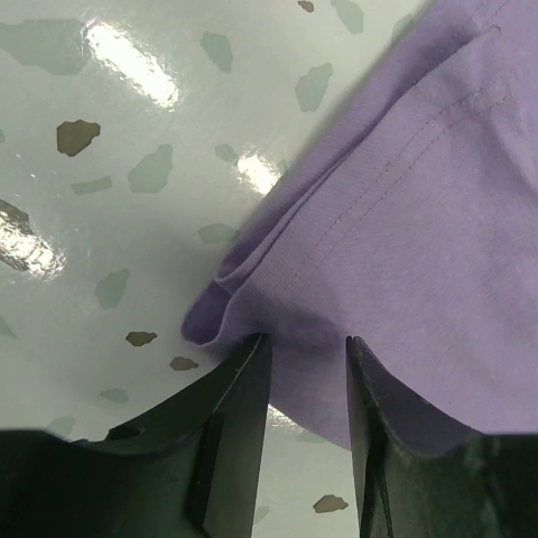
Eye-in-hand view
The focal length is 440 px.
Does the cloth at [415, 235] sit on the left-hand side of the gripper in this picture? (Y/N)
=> N
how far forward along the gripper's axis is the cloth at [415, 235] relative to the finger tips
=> around 38 millimetres
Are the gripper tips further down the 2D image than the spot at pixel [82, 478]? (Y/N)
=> N
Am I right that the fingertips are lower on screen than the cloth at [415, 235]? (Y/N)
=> Y
